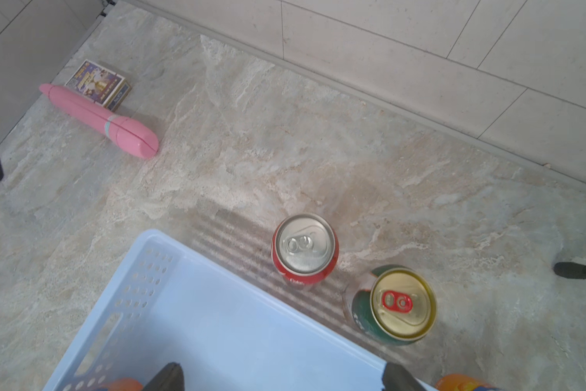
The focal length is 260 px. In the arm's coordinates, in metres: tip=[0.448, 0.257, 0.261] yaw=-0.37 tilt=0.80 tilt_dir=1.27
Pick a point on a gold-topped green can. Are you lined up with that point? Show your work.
Gold-topped green can: at (392, 306)
Going straight down, the gripper lands at: (297, 339)
Gap right in the image: about 0.082 m
Gap up in the image: about 0.030 m
Image right, in the arm's axes = (cos(yaw), sin(yaw)) = (cos(-0.37), sin(-0.37)) = (0.932, -0.362)
Image up, in the arm's axes = (-sin(yaw), cos(yaw)) = (0.362, 0.932)
Move = gap right * image right + gap up * image up = 0.082 * (0.932, -0.362) + 0.030 * (0.362, 0.932) = (0.087, -0.002) m
Target = tip + move = (0.448, 0.257) + (0.087, -0.002) = (0.535, 0.255) m
Length of the move = sqrt(0.087^2 + (-0.002)^2) = 0.087 m
Lined up (within 0.02 m)? 0.087 >= 0.02, so no
